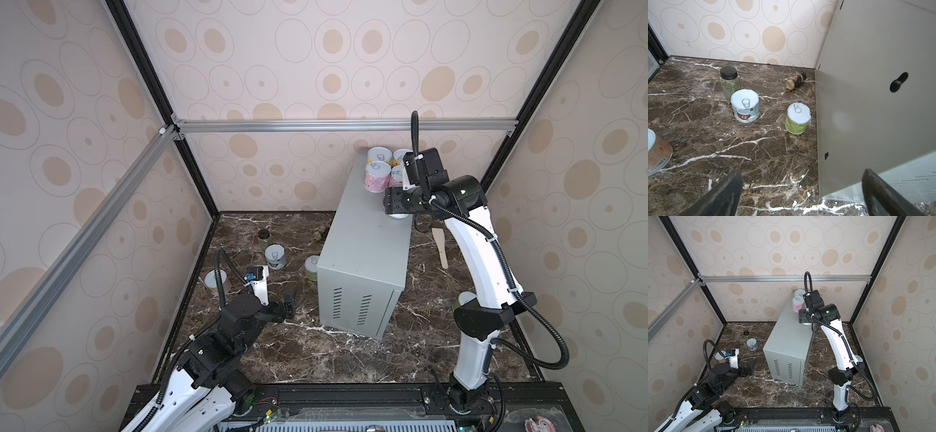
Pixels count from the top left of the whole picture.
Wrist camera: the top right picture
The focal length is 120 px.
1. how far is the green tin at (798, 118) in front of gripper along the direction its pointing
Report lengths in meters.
Approximately 0.245 meters
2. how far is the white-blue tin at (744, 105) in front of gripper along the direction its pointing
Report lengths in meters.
Approximately 0.247 meters
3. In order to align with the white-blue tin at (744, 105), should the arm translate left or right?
Left
